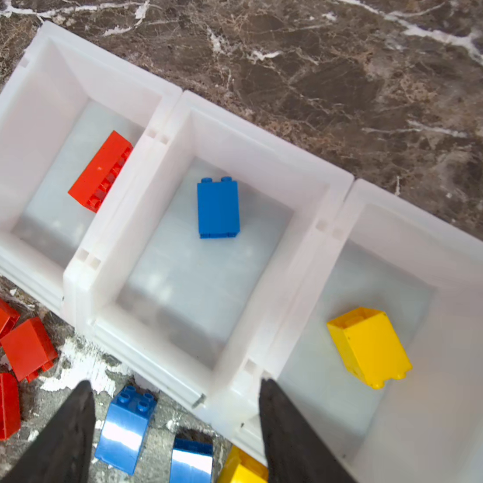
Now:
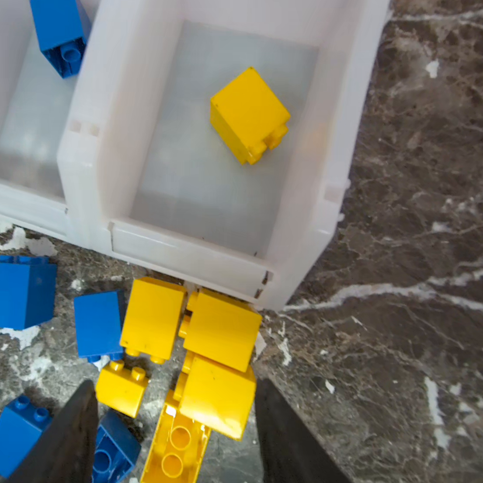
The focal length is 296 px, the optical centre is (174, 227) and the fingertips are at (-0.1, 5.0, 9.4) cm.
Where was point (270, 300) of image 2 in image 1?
out of view
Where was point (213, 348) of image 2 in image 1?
out of view
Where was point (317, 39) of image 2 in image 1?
[437, 283]
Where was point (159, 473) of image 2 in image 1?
out of view
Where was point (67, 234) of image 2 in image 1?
[190, 406]
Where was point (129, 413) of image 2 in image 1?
out of view
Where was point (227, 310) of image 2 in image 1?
out of view
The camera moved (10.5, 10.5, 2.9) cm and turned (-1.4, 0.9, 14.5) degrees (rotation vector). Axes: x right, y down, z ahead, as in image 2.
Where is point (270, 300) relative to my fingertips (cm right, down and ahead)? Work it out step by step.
Same point in image 1: out of view, so can't triangulate
Depth ≈ 16.4 cm
Right of the camera ≈ 5.3 cm
Down from the camera ≈ 3.7 cm
Offset = (right, down, depth) − fingertips = (5.3, 3.7, 16.4) − (-0.1, 5.0, 9.4) = (5.4, -1.3, 7.0) cm
Between the fingers? no
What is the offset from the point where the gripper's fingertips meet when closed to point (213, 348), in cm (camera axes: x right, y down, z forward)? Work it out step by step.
Same point in image 1: out of view, so can't triangulate
Depth ≈ 17.2 cm
Right of the camera ≈ 2.2 cm
Down from the camera ≈ 6.6 cm
Offset = (right, down, depth) − fingertips = (2.2, 6.6, 17.2) − (-0.1, 5.0, 9.4) = (2.3, 1.6, 7.8) cm
Between the fingers? no
